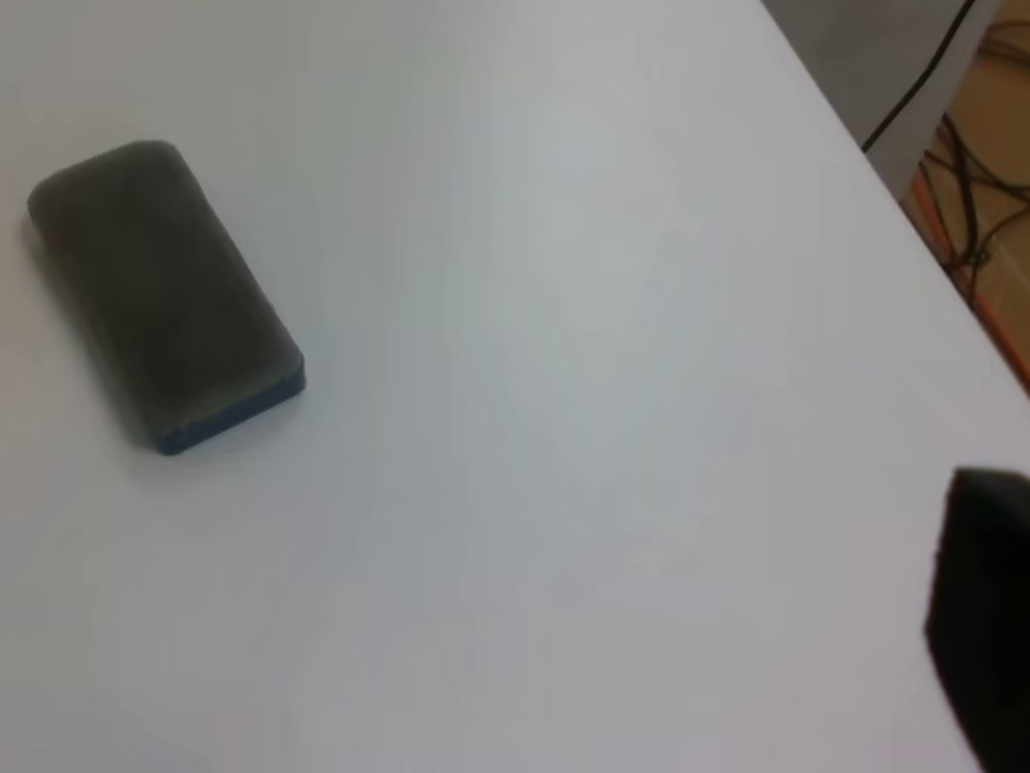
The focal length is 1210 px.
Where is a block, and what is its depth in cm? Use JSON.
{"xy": [164, 296], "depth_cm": 34.6}
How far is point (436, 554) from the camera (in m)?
0.322
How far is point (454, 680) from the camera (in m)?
0.307
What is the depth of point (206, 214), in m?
0.362
